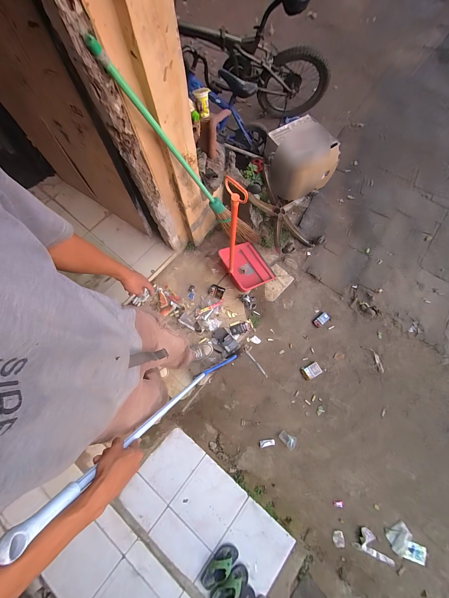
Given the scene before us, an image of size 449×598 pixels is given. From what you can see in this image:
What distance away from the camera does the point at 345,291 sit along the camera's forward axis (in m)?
1.41

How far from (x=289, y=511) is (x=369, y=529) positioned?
398 mm

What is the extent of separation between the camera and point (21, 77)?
0.79 meters

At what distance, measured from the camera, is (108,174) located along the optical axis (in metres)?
1.06

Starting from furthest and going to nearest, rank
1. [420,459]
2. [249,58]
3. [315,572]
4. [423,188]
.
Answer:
[423,188]
[249,58]
[420,459]
[315,572]

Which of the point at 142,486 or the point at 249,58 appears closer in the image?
the point at 142,486

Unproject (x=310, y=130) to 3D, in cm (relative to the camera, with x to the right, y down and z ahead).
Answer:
(45.8, -90.5, 117.7)

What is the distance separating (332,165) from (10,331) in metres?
1.69

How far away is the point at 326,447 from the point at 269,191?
1.57 meters

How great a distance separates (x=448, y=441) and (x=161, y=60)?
2036mm

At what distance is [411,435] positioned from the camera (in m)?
1.19

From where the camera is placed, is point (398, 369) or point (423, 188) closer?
point (398, 369)

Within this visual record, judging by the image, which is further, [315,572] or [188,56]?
[188,56]

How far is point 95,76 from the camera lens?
0.56 meters

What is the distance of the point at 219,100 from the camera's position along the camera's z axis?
1335 mm

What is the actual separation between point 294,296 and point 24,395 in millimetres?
1358

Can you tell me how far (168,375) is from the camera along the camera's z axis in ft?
4.12

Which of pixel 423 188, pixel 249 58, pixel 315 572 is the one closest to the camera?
pixel 315 572

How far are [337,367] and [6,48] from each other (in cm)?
192.3

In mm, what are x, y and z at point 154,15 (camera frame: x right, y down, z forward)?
(-160, -648, 501)

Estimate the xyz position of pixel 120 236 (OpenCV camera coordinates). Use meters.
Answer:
(-0.686, -0.415, 1.450)

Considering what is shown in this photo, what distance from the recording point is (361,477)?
114.5 cm

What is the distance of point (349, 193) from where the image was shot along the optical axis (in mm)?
1571
